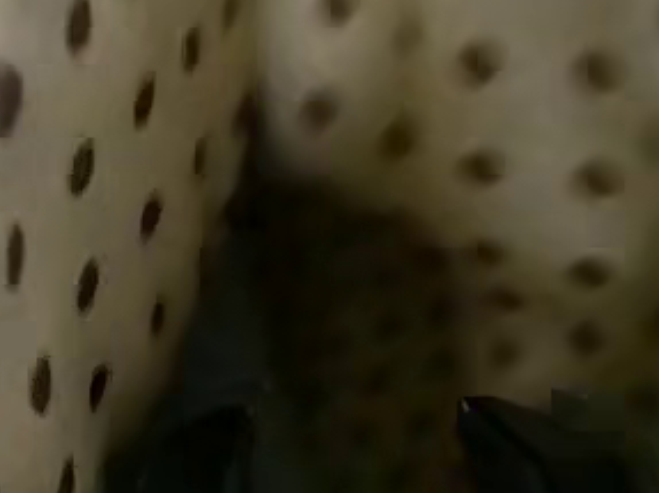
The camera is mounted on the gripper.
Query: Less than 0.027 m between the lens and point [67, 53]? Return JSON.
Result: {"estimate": false}
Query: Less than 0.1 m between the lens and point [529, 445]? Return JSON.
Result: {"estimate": true}
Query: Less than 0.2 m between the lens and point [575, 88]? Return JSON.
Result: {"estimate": true}
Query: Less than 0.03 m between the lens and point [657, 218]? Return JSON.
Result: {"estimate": false}
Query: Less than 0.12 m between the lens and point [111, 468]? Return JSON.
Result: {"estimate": true}
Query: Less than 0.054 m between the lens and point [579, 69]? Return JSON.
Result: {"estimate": false}
